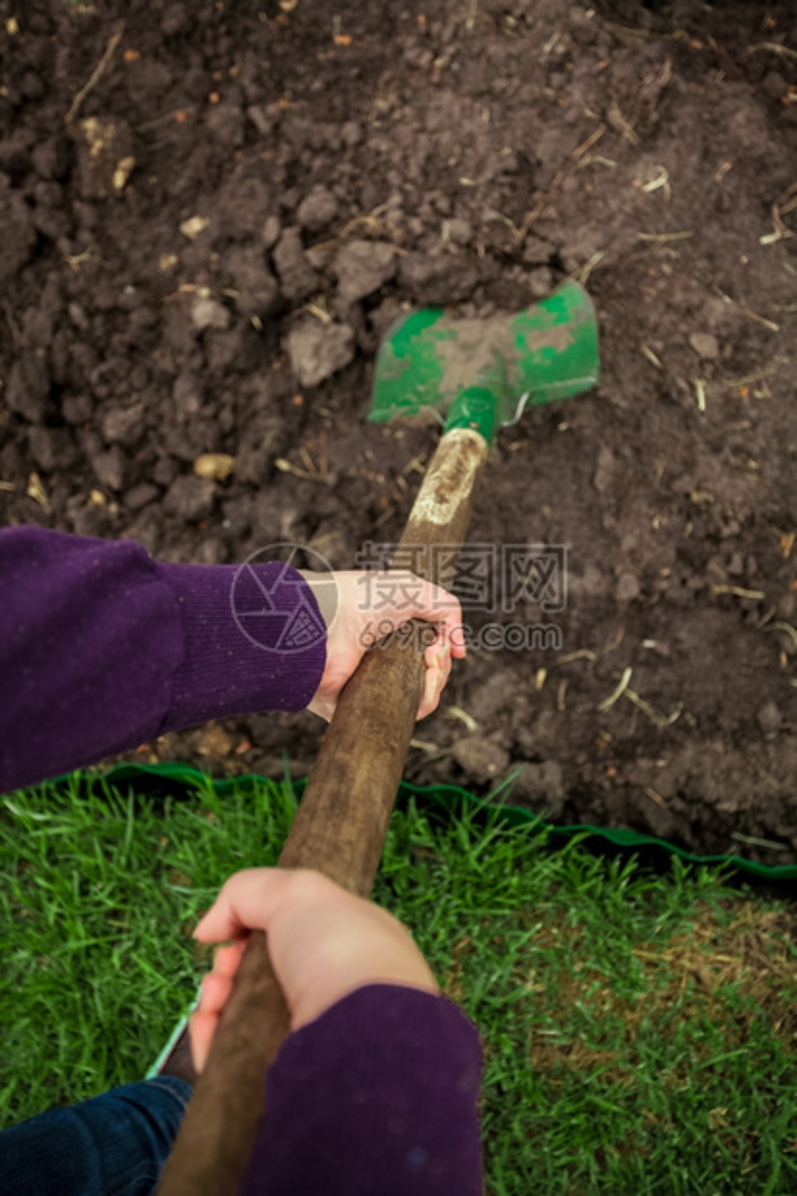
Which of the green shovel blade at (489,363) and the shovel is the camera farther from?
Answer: The green shovel blade
